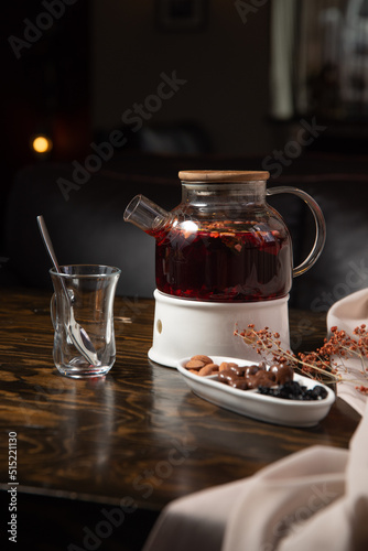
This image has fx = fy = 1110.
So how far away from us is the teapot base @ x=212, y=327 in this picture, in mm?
1086 mm
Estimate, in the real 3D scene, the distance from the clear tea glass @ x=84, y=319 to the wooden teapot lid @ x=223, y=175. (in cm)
19.4 cm
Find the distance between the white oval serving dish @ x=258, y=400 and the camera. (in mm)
940 mm
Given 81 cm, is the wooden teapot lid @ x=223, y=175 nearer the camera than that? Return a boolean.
False
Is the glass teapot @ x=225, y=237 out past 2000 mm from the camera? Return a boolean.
False
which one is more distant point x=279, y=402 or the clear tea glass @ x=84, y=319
The clear tea glass @ x=84, y=319
